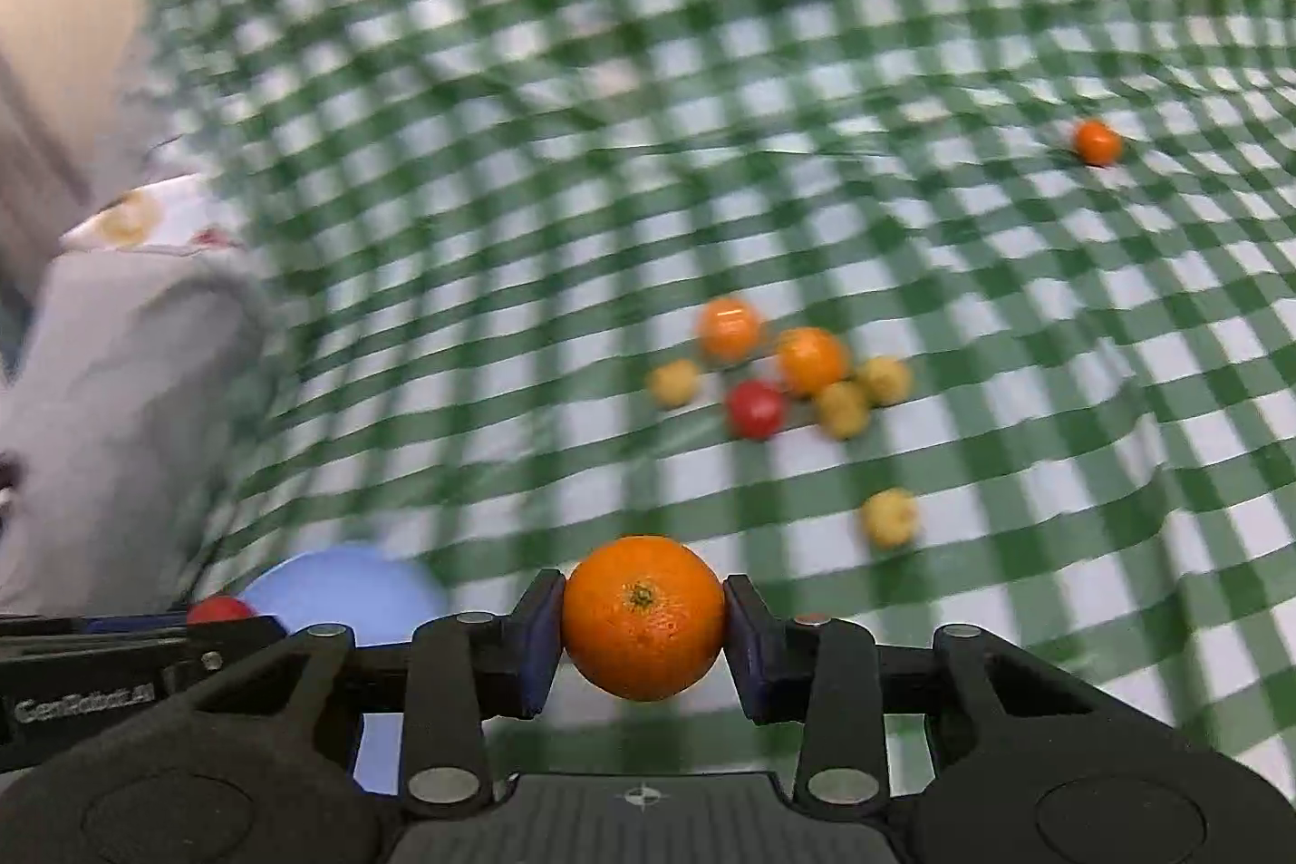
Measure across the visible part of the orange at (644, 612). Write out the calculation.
Physical size ~ 3.4 cm
Edges: (644, 536), (644, 702)
Size in the image = 702 - 536 = 166 px
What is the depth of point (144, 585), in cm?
37.7
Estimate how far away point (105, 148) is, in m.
0.521
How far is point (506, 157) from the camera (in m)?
0.558
